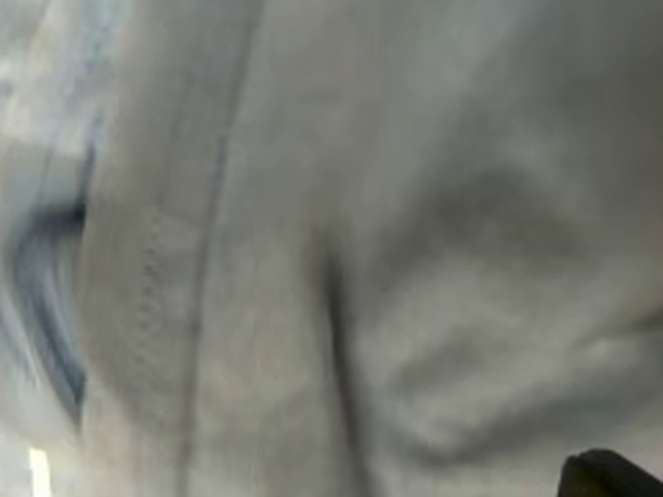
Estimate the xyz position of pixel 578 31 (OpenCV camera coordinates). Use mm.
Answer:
(31, -27, 114)

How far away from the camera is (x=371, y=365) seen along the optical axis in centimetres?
14.5

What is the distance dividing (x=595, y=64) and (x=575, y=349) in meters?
0.043

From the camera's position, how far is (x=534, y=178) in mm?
124

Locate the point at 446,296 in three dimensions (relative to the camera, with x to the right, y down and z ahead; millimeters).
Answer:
(17, 7, 136)

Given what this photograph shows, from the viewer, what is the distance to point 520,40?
116 mm

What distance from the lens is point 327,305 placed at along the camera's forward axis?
0.141 meters

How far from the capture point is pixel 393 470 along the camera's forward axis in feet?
0.503

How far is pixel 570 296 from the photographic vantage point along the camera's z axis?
13.1 centimetres

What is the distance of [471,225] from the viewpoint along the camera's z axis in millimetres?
130

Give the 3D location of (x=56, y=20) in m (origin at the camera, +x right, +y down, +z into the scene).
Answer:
(-0.042, -0.035, 0.132)

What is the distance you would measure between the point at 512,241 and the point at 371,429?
0.135 feet

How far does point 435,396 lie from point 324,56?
0.057 meters

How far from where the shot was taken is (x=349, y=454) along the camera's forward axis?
6.01 inches

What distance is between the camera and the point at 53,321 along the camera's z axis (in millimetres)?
156
